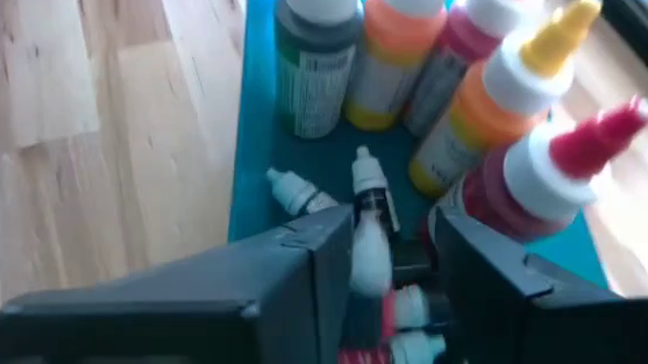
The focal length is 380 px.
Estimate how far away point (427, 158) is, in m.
0.185
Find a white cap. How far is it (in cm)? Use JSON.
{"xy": [550, 194], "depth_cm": 11.1}
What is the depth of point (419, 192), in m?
0.205
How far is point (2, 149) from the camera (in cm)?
17.6
